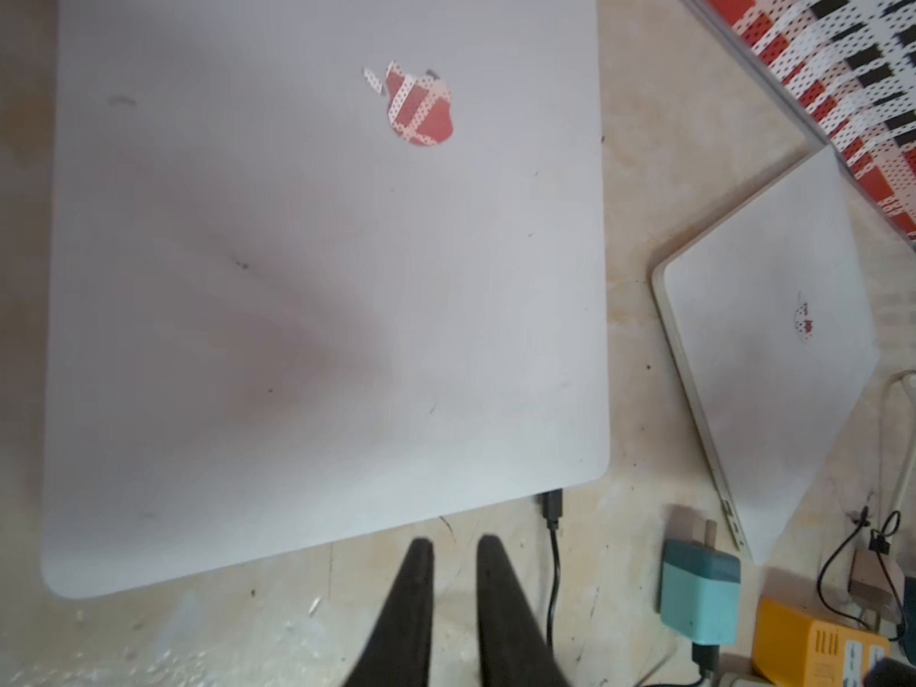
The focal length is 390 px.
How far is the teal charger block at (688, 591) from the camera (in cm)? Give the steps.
True size ~ 4.4 cm
Opposite edges: (661, 590), (739, 595)
Size in pixels = sqrt((739 - 661)**2 + (595 - 590)**2) = 78 px
Distance = focal length * true size / size in pixels = 390 * 4.4 / 78 = 22.0 cm
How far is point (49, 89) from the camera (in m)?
0.114
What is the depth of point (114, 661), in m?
0.116
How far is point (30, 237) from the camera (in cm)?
11.1
